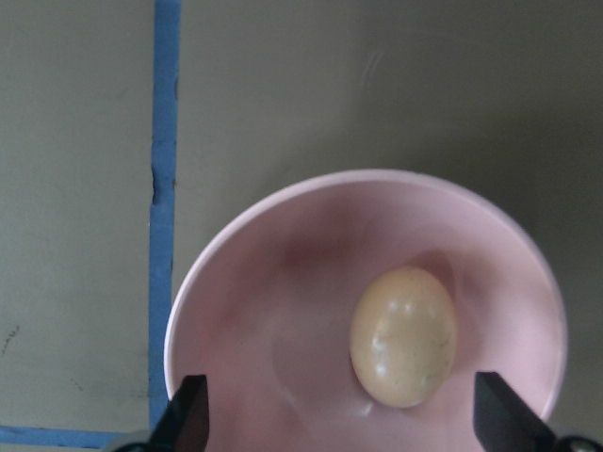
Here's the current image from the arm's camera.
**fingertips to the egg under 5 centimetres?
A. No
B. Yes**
B

